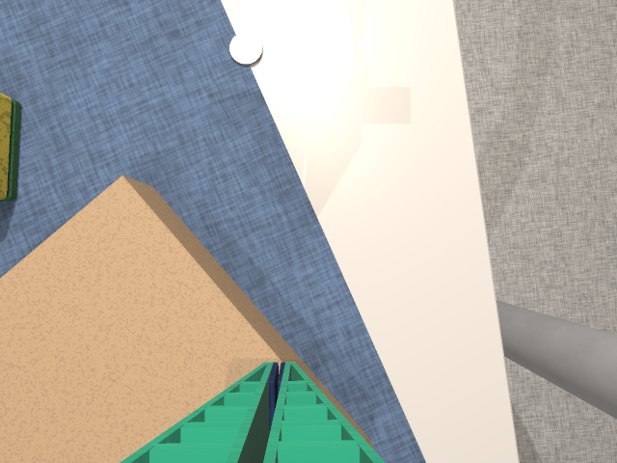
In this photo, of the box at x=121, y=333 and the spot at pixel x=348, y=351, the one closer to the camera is the box at x=121, y=333.
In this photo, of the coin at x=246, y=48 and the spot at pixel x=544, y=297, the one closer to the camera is the coin at x=246, y=48.
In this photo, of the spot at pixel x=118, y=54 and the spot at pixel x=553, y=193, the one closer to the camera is the spot at pixel x=118, y=54.
